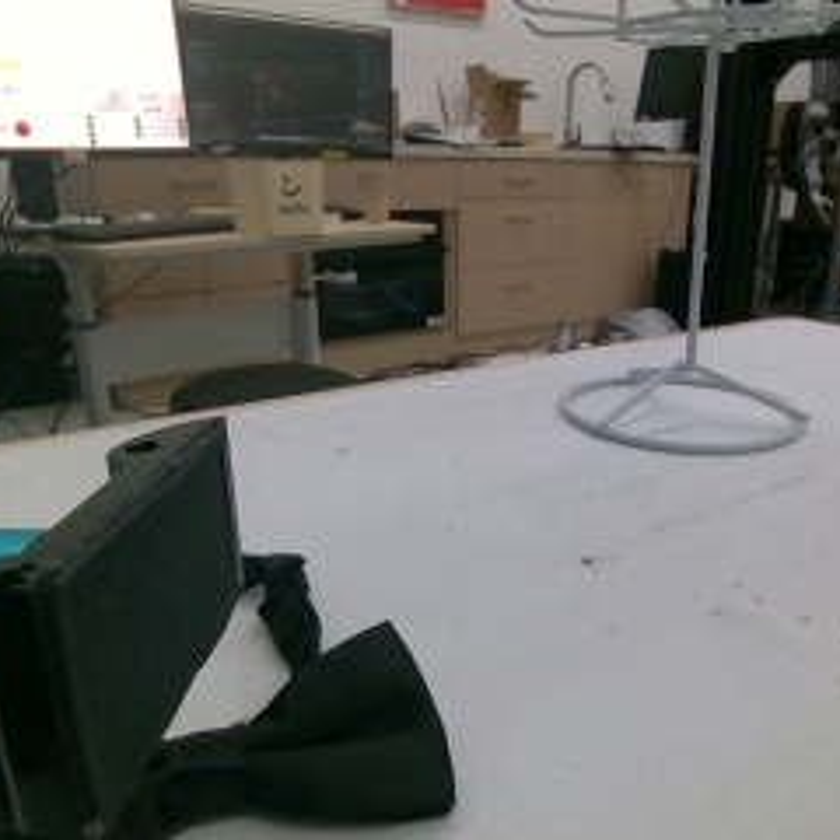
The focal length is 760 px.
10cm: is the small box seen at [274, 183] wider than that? yes
